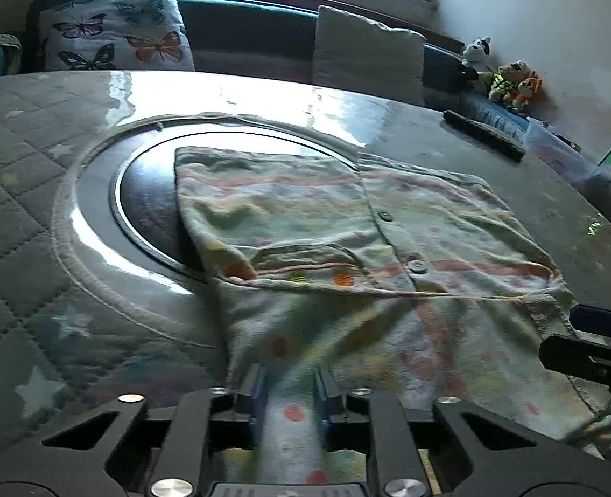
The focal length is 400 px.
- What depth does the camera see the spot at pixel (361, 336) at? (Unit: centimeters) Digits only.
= 19.1
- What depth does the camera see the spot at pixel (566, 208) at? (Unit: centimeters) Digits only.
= 51.7
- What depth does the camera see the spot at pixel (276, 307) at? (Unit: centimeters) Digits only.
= 19.5
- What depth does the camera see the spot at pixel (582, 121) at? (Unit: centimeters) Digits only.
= 154.0
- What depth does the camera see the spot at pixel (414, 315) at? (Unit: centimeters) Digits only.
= 20.7
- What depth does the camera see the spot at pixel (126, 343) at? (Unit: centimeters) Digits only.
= 17.7
